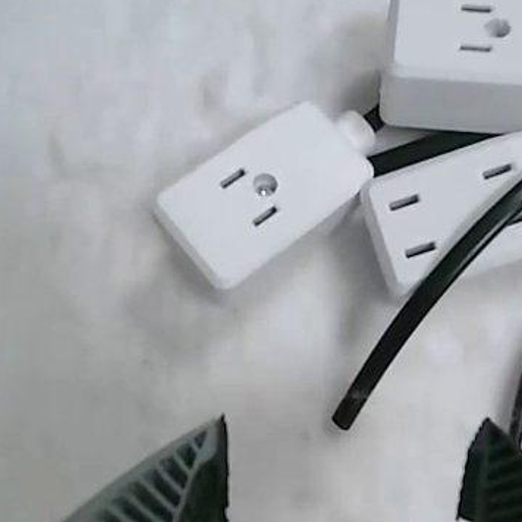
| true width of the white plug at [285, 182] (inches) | 1 |
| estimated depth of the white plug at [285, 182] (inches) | 5 |
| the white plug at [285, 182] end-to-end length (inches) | 2 |
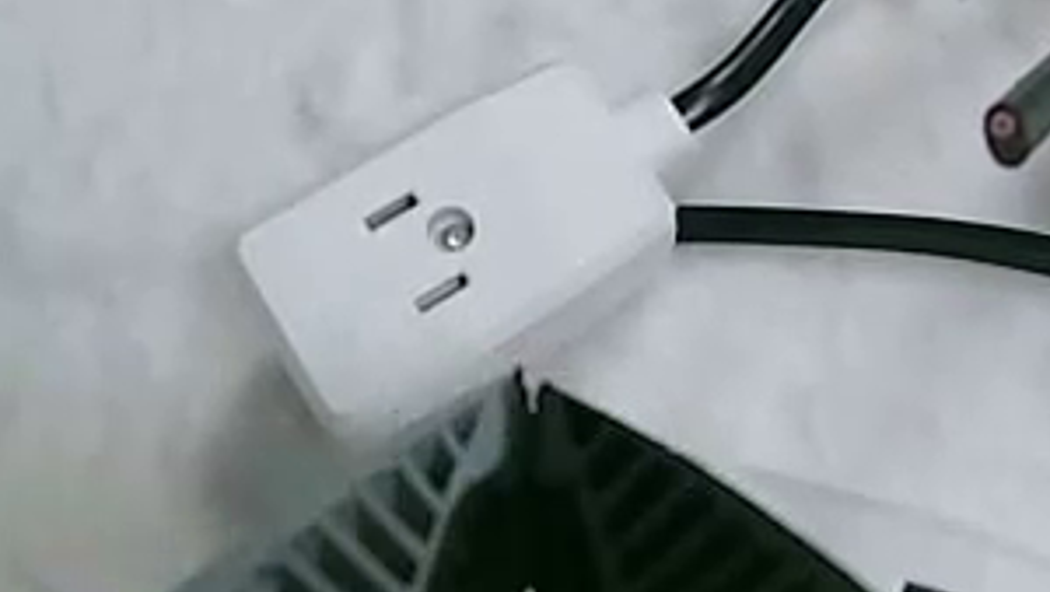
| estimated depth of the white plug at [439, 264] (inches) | 7 |
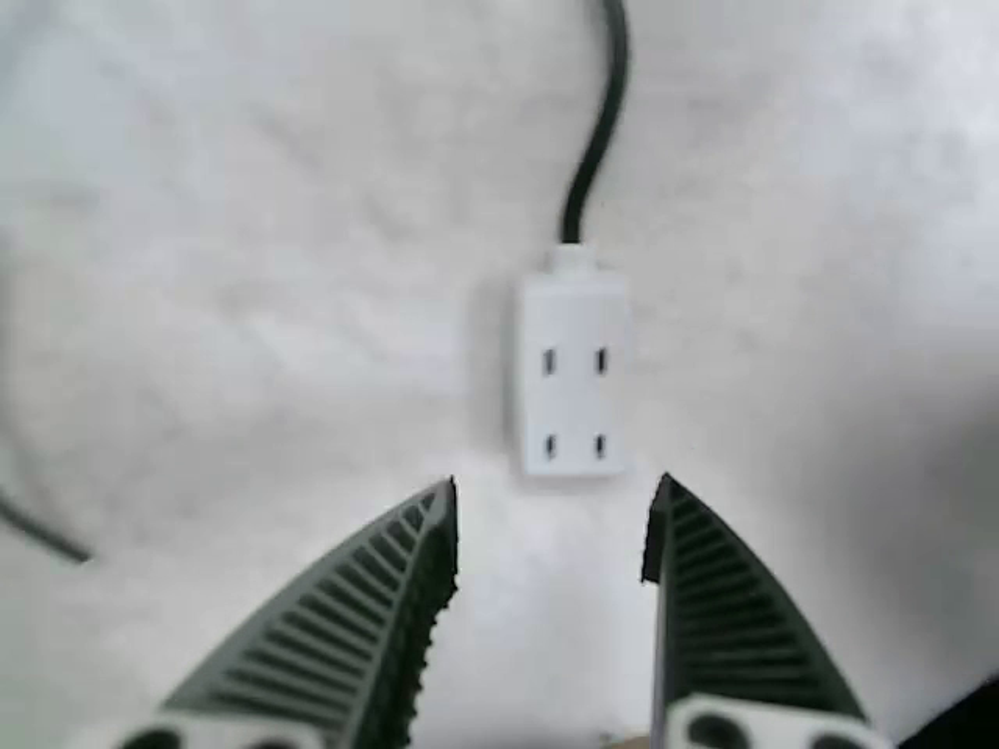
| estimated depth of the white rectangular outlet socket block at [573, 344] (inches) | 7 |
